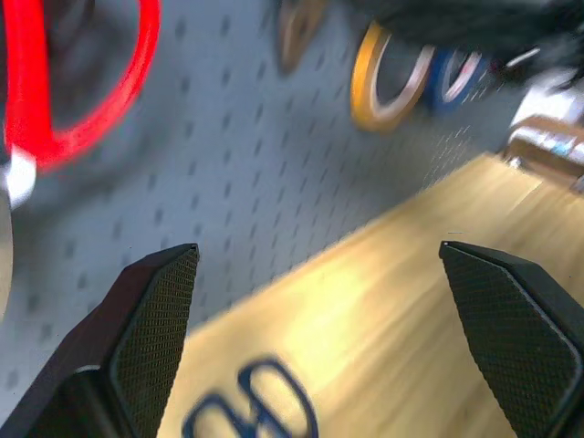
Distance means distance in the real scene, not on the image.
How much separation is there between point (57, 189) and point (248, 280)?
0.174m

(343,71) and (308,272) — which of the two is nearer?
(343,71)

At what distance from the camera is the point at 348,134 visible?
29.1 cm

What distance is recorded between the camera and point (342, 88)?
258mm

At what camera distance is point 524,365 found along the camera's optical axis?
0.230 feet

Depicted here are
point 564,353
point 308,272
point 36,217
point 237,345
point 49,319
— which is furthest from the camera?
point 308,272

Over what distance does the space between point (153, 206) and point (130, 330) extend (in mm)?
149

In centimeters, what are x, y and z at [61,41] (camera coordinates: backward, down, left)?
(-13.1, -6.6, 8.5)

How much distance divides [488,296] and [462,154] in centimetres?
50.3

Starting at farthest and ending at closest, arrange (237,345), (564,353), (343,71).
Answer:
(237,345) → (343,71) → (564,353)

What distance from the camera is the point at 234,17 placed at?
6.89 inches

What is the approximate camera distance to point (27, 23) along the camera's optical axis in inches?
4.06

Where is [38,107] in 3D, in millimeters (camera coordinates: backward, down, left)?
(-115, -37, 82)

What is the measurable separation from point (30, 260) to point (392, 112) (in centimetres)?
27.3

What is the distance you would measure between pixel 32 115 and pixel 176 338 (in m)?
0.088

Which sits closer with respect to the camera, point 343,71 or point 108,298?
point 108,298

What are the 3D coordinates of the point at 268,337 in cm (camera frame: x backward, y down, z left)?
(-29.9, 9.7, 1.9)

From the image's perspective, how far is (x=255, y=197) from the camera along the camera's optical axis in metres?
0.256

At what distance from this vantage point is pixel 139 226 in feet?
0.664

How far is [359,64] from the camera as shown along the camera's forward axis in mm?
253

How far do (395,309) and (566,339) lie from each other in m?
0.283

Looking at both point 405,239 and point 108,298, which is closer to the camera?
point 108,298

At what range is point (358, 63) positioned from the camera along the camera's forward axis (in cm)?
25.3
